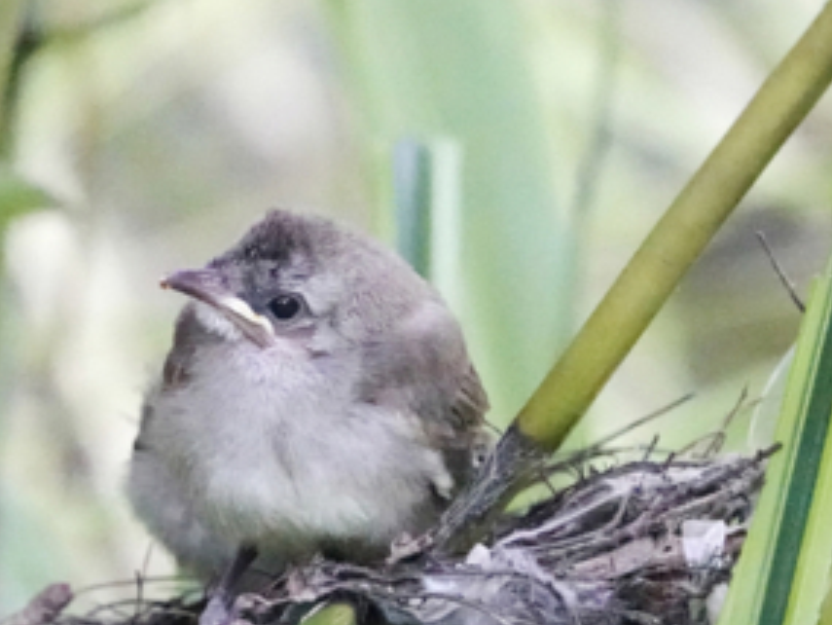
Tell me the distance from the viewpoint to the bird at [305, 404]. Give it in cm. 33.6
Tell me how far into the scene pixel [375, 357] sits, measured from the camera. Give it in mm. 344
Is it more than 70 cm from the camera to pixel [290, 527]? No
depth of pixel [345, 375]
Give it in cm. 34.1
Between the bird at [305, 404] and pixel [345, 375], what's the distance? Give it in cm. 0.8
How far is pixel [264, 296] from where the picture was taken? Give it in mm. 344
